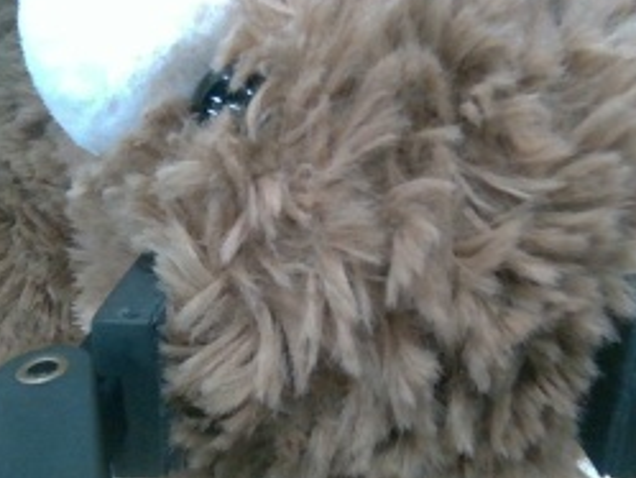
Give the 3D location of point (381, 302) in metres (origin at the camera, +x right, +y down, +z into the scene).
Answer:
(0.008, 0.008, 0.067)

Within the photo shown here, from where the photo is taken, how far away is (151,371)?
71mm

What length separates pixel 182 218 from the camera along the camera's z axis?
2.75 inches

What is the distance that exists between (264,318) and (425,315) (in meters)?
0.02

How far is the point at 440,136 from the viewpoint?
0.07 meters

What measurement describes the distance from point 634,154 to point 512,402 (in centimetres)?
3.4

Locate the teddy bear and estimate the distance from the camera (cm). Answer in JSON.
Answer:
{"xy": [394, 180], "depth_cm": 6.7}

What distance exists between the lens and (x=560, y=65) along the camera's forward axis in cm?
6.5

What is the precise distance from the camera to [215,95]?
0.228 feet

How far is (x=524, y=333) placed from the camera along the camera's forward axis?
0.07 m

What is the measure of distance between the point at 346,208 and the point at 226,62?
2.4 centimetres

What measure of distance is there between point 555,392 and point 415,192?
0.03 metres

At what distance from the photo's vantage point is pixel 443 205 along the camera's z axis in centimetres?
6.5

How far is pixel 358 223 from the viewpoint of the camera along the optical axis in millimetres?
66

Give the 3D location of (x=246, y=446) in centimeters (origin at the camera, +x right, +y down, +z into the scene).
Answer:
(-0.9, 2.7, 7.3)
